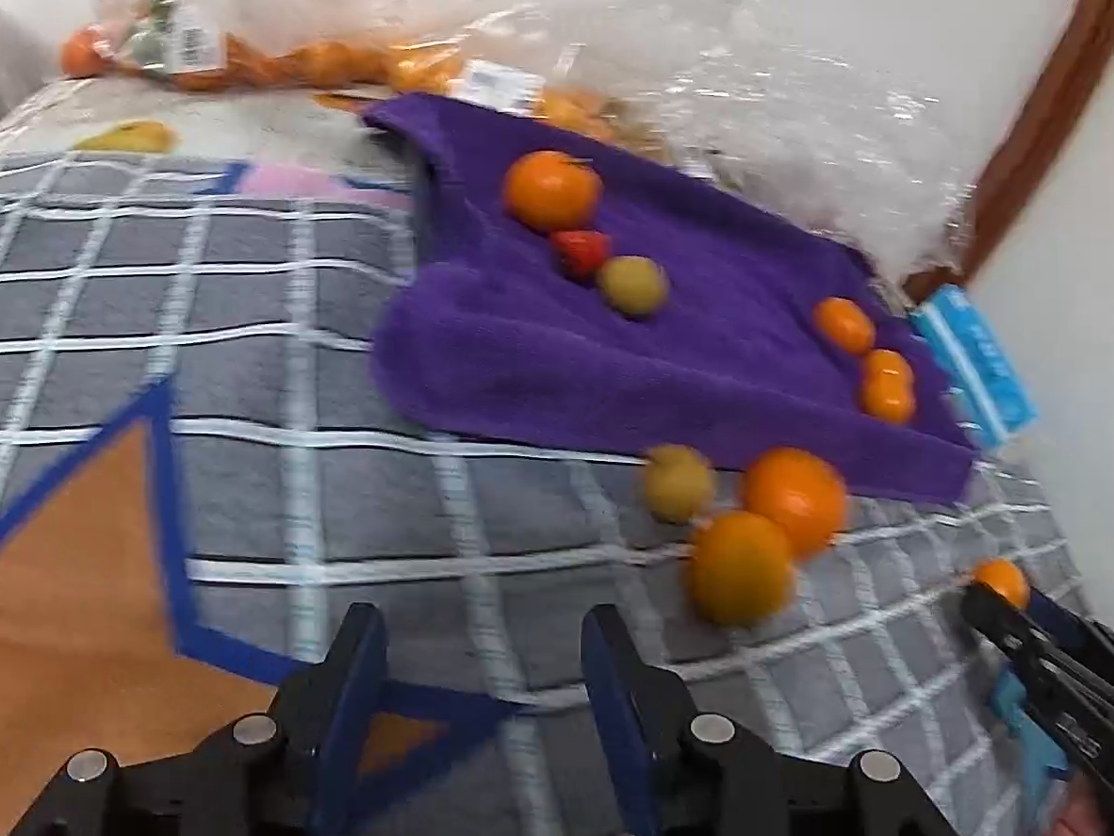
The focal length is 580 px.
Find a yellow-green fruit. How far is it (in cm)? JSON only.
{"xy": [675, 478], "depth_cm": 16.9}
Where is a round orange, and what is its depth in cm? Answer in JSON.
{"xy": [554, 188], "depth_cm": 23.7}
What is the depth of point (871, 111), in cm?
28.2
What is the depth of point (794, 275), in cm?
35.0
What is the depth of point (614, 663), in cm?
9.3
